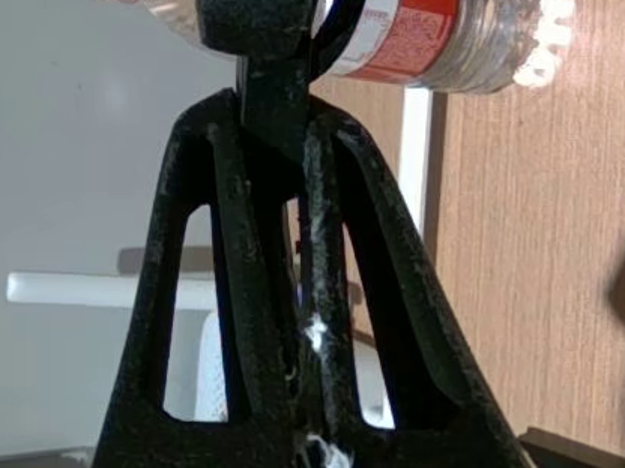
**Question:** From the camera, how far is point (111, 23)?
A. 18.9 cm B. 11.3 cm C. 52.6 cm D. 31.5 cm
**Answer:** C

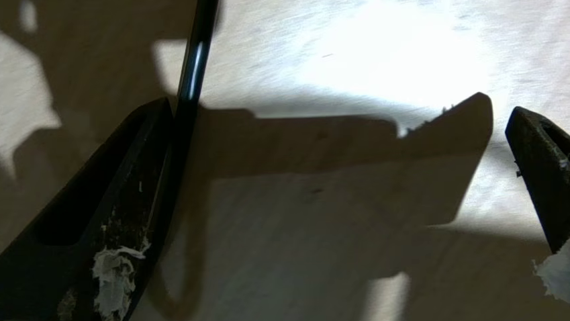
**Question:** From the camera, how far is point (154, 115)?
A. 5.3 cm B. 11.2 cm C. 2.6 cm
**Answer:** B

